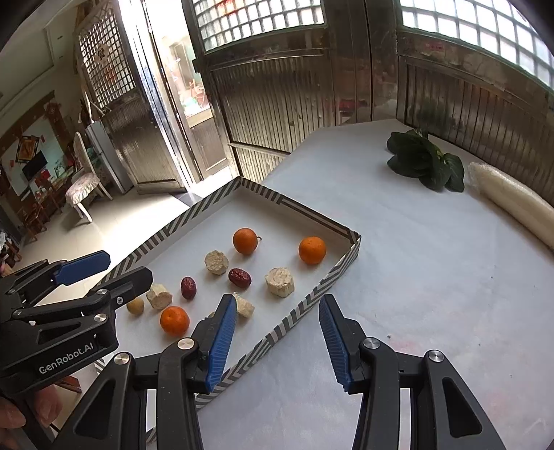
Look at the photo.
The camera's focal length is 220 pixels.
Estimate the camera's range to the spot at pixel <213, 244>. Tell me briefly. Maybe 306 mm.
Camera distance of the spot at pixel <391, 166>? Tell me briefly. The spot at pixel <391, 166> sits about 381 mm away.
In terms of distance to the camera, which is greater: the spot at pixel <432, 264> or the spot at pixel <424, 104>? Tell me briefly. The spot at pixel <424, 104> lies farther out.
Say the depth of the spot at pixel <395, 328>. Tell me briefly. Approximately 185 mm.
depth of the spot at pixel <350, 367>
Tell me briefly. It's 63 mm away.
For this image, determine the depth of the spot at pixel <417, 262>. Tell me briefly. Its depth is about 234 mm.
